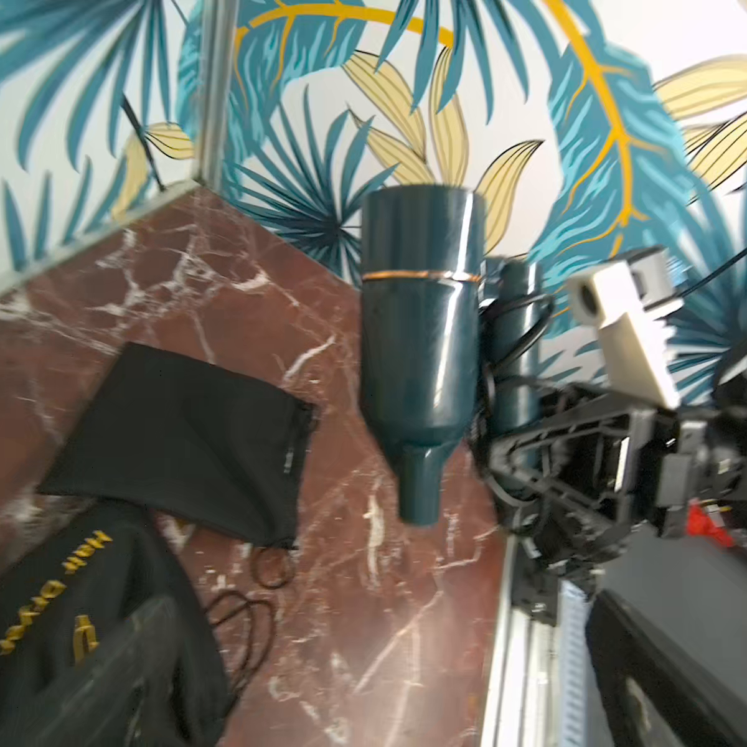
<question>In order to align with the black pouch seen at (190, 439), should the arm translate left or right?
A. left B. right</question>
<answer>A</answer>
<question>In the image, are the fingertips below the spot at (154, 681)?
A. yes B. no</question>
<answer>B</answer>
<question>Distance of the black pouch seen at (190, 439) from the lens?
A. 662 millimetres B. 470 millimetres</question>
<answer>B</answer>
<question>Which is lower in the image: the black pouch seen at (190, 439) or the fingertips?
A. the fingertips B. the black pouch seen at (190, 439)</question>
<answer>A</answer>
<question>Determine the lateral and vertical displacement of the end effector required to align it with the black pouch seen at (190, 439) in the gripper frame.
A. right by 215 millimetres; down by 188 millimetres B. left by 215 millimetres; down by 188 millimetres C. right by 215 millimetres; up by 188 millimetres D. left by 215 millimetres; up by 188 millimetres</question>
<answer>B</answer>
